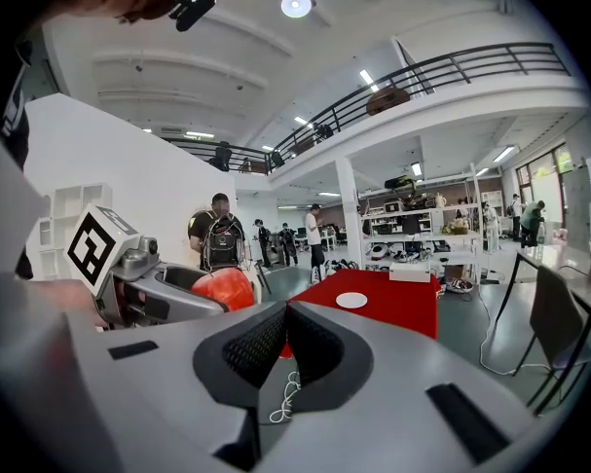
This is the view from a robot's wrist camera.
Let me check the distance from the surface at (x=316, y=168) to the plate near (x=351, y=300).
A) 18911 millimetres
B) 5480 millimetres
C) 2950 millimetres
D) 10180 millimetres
C
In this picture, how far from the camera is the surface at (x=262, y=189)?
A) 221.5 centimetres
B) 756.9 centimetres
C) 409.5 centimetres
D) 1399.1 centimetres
C
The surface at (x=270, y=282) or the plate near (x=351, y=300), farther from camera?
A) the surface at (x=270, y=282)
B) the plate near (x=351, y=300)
A
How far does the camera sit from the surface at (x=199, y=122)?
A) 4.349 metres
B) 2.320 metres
A
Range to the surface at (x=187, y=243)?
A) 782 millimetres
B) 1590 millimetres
B
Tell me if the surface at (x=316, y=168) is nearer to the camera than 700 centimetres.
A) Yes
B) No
A
